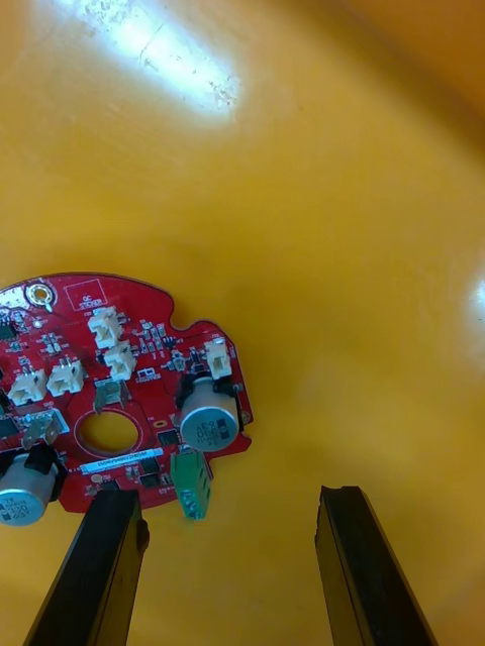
(1) How far would I have to move to get from the spot at pixel x=226, y=364 to the board located at x=112, y=404 in a straight line, in cm? A rough figure will do. Tell me briefly.
Solution: Roughly 4cm.
(2) Is the camera closer to the spot at pixel x=161, y=549 than to the board located at x=112, y=404? Yes or no?
Solution: no
(3) So how far is the spot at pixel x=255, y=372 from the spot at pixel x=56, y=110, in cm? A rough figure will do. Tell me briefly.
Solution: Around 9cm, point to point.
(4) Please determine how far apart the spot at pixel x=141, y=591 and the spot at pixel x=161, y=549 are. (Unit: cm) A rough figure will do. Tell me briefly.
Solution: Best guess: 2cm.
(5) what is distance of the spot at pixel x=255, y=372 to the camera
(Unit: cm) A rough figure will do. Tell me briefly.
Solution: Its depth is about 13cm.
